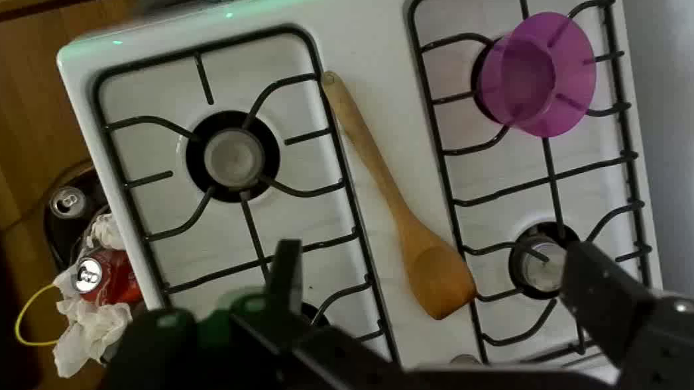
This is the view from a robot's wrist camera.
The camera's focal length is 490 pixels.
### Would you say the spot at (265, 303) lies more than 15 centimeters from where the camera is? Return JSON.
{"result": false}

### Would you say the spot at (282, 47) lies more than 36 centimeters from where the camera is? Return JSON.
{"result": true}

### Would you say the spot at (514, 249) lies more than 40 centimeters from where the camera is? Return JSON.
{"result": true}

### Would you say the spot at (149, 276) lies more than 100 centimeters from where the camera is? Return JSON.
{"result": false}

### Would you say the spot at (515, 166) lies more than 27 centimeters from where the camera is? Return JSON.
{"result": true}

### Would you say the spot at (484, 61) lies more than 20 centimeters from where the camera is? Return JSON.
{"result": true}

